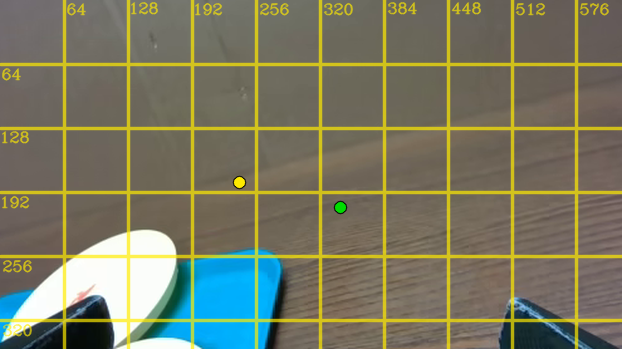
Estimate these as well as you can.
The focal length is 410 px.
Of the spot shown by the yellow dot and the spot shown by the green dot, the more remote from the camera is the spot shown by the yellow dot.
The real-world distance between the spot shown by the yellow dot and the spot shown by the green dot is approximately two hundred thirteen millimetres.
